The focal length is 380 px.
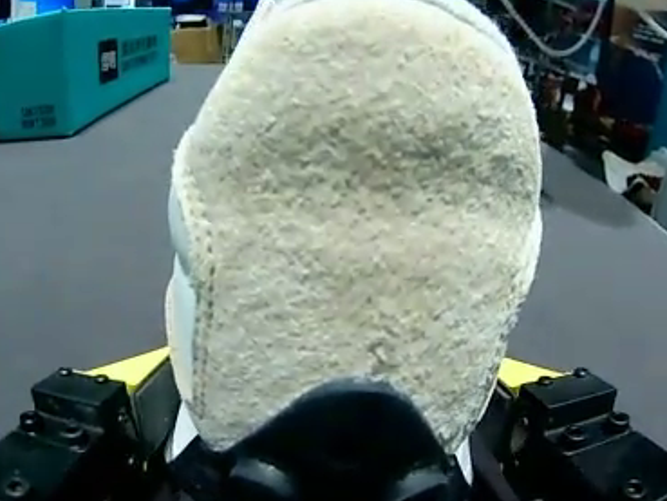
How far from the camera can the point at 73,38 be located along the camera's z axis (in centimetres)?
28.5

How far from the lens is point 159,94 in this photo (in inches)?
19.94

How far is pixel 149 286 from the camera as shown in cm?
16.6

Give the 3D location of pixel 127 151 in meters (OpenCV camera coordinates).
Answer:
(-0.189, -0.088, 0.306)

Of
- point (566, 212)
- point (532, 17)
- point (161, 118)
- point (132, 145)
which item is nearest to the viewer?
point (566, 212)

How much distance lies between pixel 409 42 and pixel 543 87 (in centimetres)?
300.4

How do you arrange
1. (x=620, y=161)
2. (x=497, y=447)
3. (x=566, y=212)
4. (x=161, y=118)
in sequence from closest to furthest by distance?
(x=497, y=447) < (x=566, y=212) < (x=161, y=118) < (x=620, y=161)

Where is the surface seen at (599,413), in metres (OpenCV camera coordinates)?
(0.060, 0.039, 0.066)

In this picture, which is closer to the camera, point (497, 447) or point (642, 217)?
point (497, 447)

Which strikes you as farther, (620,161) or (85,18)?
(620,161)

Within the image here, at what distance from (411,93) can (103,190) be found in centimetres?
25.7

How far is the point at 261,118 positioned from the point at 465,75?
3.3 cm

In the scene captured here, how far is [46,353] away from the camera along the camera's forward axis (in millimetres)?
120

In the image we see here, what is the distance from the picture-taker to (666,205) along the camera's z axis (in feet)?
2.61

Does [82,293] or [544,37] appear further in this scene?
[544,37]

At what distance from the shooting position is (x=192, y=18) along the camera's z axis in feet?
9.29

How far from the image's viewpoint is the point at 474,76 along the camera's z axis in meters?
0.05

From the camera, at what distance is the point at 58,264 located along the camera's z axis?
0.17m

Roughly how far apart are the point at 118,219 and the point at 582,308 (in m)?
0.28

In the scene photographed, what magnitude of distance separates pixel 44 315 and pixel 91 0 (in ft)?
22.22

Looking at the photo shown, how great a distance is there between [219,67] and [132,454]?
86.3 centimetres

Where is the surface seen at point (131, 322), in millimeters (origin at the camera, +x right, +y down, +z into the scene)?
(-86, 32, 145)

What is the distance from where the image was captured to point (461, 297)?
0.196ft
